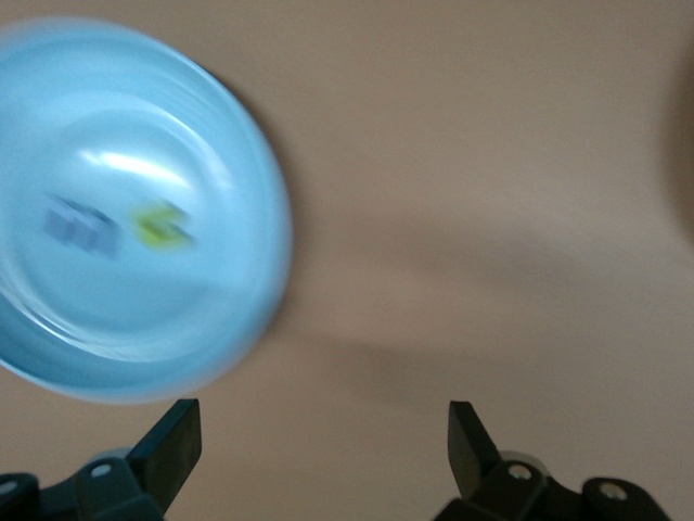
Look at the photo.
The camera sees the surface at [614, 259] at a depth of 10.2in.
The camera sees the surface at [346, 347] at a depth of 10.4in.
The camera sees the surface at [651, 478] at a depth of 11.4in.
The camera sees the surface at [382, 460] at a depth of 10.9in.
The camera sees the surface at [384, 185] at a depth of 9.7in.
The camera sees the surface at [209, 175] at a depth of 9.2in.
